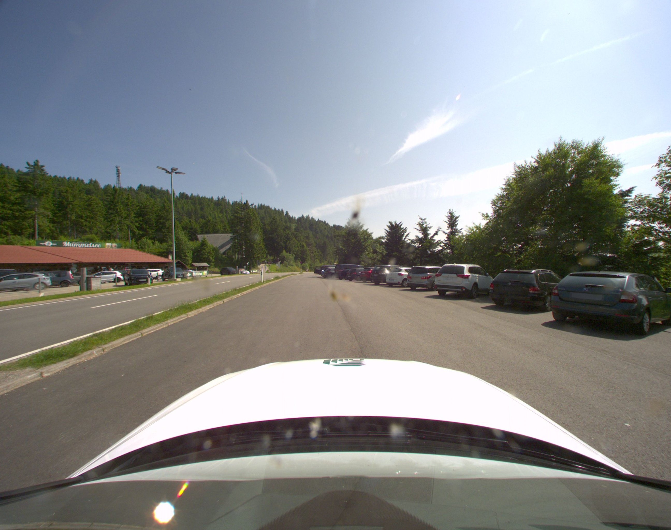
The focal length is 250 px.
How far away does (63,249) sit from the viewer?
44646mm

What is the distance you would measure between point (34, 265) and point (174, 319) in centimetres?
5464

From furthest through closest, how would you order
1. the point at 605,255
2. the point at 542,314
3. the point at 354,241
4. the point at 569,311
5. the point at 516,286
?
the point at 354,241
the point at 605,255
the point at 516,286
the point at 542,314
the point at 569,311

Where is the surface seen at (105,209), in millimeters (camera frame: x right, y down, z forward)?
(-71364, -16131, 76247)

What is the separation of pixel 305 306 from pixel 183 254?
6684 cm

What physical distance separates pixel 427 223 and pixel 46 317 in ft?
108

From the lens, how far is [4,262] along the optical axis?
35879mm

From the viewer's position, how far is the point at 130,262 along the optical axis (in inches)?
1934

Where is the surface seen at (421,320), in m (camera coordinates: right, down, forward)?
(2.25, 1.55, 6.95)

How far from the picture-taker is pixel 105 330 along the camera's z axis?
5498 millimetres

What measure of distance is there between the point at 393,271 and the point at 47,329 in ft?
55.9

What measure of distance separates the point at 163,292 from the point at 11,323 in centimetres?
780

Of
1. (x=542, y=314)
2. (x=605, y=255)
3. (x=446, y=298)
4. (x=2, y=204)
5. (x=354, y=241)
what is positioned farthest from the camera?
(x=2, y=204)

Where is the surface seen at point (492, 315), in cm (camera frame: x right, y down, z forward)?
(467, 156, 770)

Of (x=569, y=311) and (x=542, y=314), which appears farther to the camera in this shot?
(x=542, y=314)

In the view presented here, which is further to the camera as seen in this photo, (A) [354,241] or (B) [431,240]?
(A) [354,241]

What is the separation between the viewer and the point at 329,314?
7.62 meters

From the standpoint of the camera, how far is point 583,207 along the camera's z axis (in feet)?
40.2

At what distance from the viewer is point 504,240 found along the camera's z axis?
18.2 metres

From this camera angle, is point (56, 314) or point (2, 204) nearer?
point (56, 314)

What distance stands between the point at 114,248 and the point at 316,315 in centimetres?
6304

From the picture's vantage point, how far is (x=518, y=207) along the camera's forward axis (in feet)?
48.7

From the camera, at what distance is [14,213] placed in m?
56.5
